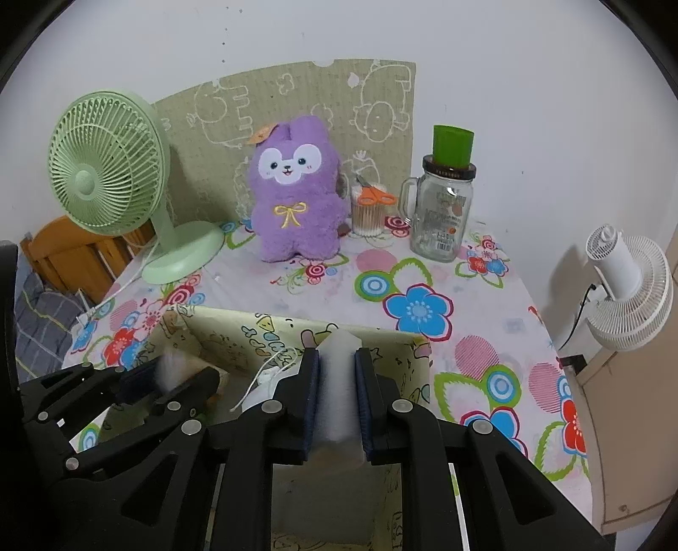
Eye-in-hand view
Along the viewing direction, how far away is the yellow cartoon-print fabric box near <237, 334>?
Approximately 17.9 cm.
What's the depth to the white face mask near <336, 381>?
Around 10.2 cm.
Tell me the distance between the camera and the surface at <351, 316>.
I'd estimate 29.1 cm.
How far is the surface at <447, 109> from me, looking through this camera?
Roughly 31.4 cm.
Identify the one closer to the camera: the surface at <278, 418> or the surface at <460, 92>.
The surface at <278, 418>.
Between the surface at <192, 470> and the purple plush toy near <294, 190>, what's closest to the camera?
The surface at <192, 470> is closer.
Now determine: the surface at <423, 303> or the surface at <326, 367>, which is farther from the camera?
It would be the surface at <423, 303>.
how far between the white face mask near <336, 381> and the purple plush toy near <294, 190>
Just about 28.0 cm.
